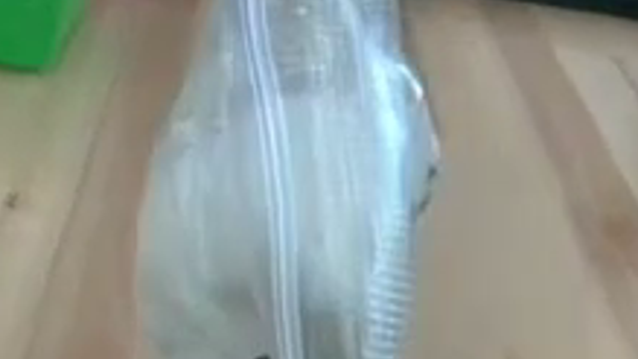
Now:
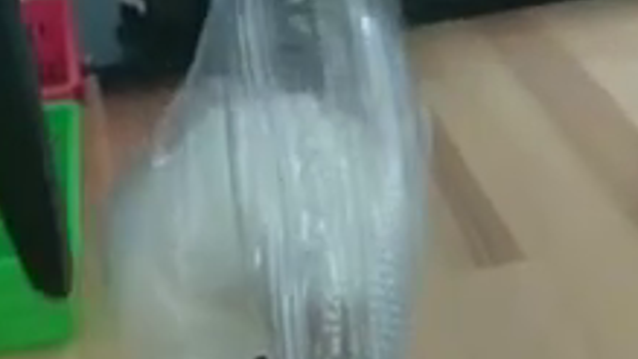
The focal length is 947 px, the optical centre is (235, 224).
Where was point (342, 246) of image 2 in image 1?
moved
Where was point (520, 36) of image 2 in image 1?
[512, 16]
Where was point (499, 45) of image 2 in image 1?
[492, 16]
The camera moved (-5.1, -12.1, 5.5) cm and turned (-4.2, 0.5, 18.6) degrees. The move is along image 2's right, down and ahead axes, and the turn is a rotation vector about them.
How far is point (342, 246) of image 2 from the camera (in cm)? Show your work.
Match in image 1: it moved, so can't triangulate
Depth by eye: about 10.1 cm
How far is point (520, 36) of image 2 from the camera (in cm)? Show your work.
Match in image 1: (512, 16)
Lens distortion: small
Without the rotation = (512, 16) rotated by (4.2, -0.5, -18.6) degrees = (416, -135)
Disparity in y = -135 - 36 = -171 px
Pixels from centre = -135 - 224 = -359 px
Depth = (focal length * move down - pixels from centre * move ahead) / disparity = (947 * (-12.1) - (-359) * 5.5) / (-171) = (-11458.7 - (-1974.5)) / (-171) = -9484.2 / (-171) = 55.5 cm
